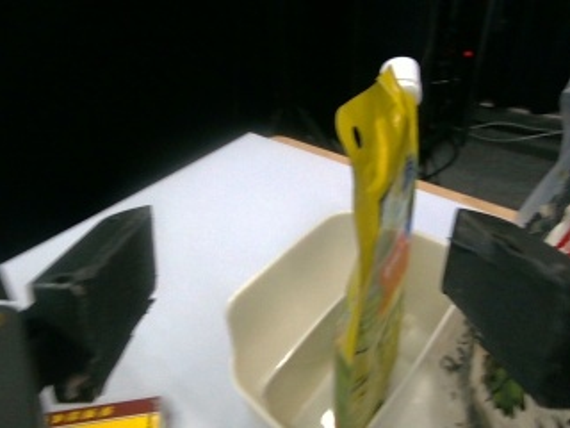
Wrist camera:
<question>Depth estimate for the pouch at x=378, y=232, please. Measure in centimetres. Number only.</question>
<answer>12.5</answer>
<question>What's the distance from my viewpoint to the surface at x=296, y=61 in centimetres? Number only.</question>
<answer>147.4</answer>
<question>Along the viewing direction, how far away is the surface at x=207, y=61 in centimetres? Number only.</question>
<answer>130.2</answer>
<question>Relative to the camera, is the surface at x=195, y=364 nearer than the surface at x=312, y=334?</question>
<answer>No</answer>
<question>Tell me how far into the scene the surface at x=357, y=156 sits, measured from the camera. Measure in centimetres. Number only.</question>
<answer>11.3</answer>
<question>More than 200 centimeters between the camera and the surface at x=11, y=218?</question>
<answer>No</answer>
